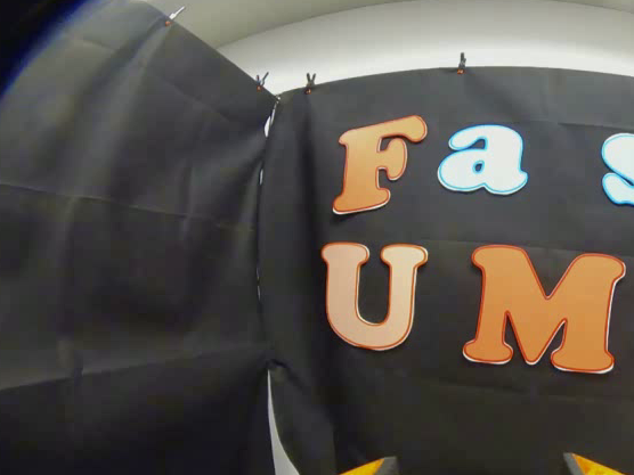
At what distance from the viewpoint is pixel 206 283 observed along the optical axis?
98.2cm

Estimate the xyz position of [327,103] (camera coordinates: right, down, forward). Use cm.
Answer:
(-0.7, -50.5, 116.1)

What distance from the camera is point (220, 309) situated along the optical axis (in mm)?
1001

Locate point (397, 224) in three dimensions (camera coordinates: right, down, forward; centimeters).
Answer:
(20.2, -3.6, 91.0)

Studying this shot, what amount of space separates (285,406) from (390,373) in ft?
1.33

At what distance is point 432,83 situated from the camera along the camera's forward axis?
0.97 metres

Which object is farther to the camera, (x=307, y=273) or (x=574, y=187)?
(x=307, y=273)

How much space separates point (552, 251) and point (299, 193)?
0.76m

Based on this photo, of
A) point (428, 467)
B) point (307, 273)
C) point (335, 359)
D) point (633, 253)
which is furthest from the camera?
point (307, 273)

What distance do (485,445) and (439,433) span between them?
0.12 m

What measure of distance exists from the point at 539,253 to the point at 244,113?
1.02 m

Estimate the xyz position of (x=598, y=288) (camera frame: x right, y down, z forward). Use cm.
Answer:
(58.9, 10.7, 59.5)

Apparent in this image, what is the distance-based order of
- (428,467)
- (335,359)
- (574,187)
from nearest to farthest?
(574,187) → (428,467) → (335,359)

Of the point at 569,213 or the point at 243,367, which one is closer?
the point at 569,213

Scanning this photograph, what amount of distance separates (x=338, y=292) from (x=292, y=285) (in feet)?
0.55

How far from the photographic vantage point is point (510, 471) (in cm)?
61.1

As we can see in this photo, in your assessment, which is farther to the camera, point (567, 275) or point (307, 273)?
point (307, 273)

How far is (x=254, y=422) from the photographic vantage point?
3.216 ft

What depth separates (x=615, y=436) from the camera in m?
0.49

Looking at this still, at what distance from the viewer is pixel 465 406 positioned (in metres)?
0.71

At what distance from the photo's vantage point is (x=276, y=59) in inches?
51.96

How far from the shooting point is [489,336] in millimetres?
709

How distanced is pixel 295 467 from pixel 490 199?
1099mm
